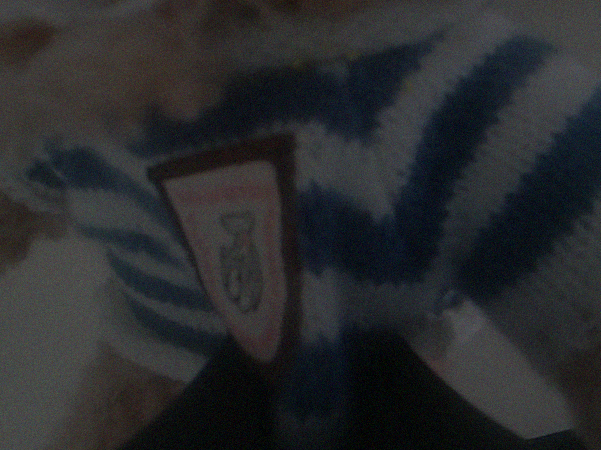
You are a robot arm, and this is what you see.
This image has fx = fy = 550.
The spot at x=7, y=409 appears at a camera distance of 36 cm.
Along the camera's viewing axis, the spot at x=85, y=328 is 33 cm out.
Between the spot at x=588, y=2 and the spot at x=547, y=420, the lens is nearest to the spot at x=588, y=2.
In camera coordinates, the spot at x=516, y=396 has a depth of 30 cm.
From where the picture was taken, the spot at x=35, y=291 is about 32 cm away.
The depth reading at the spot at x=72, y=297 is 32 cm.
